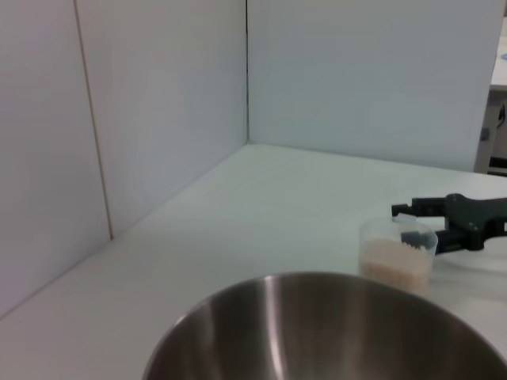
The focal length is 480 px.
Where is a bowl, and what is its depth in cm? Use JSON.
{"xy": [293, 326], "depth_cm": 38.3}
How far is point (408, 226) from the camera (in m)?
0.475
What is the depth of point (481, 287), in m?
0.501
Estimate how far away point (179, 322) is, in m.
0.332
